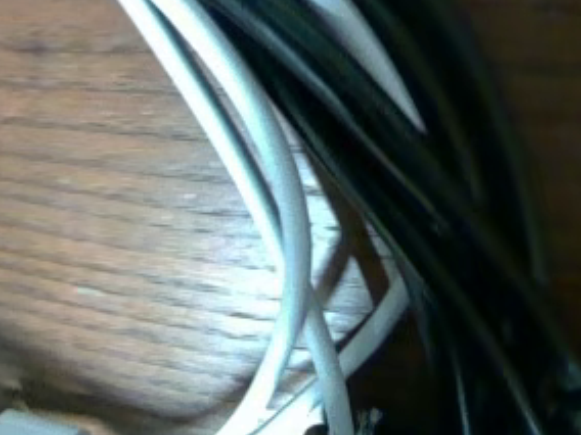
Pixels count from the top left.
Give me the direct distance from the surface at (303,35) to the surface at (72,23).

3.2 centimetres.

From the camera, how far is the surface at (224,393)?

10.0 centimetres.

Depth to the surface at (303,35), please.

7.0 centimetres.

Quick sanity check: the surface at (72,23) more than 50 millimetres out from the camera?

Yes.

